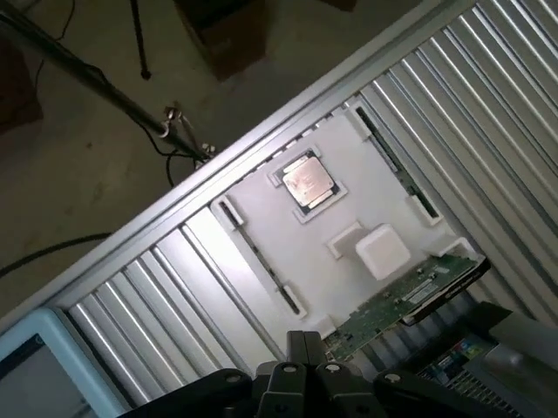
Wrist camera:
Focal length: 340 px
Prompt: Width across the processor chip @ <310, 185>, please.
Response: Roughly 4.3 centimetres

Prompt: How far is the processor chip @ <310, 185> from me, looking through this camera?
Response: Roughly 35.0 centimetres

